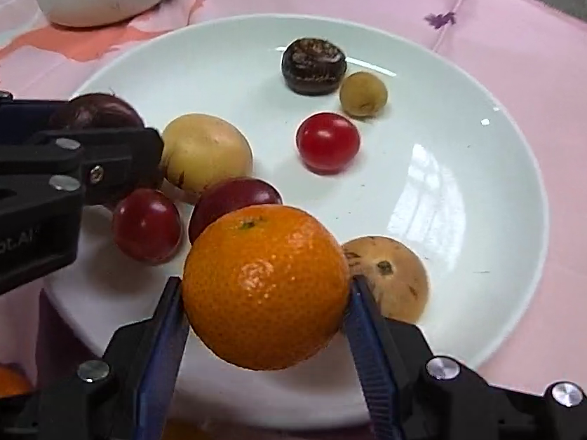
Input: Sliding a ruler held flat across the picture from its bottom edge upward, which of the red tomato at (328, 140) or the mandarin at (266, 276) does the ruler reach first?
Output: The mandarin.
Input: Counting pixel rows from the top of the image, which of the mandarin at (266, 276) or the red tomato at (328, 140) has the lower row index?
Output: The red tomato.
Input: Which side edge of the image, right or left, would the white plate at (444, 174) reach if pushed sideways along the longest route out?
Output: Left.
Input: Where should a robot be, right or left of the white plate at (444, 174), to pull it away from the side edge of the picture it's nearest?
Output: Left.
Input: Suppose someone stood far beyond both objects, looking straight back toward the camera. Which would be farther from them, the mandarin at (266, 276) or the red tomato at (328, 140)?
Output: The mandarin.
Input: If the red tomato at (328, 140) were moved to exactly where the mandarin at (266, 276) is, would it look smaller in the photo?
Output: No.
